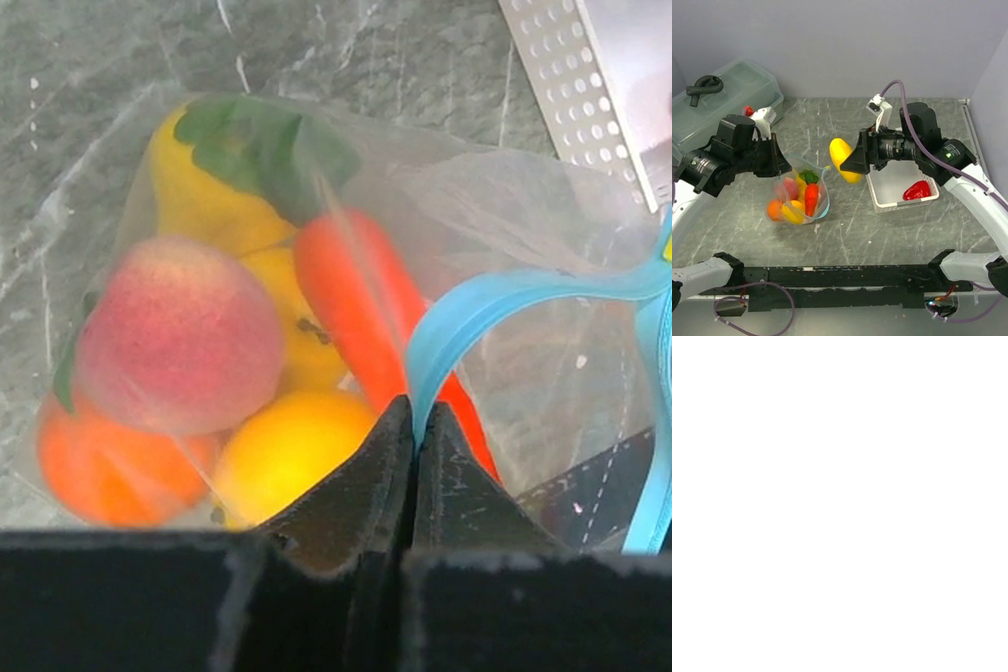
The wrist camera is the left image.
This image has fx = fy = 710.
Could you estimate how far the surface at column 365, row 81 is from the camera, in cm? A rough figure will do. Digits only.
42
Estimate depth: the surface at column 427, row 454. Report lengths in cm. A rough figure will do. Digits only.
11
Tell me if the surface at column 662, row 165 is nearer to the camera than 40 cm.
no
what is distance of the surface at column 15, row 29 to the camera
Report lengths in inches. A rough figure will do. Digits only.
14
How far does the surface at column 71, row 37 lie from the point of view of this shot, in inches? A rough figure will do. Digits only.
15
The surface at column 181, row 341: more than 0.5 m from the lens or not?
no
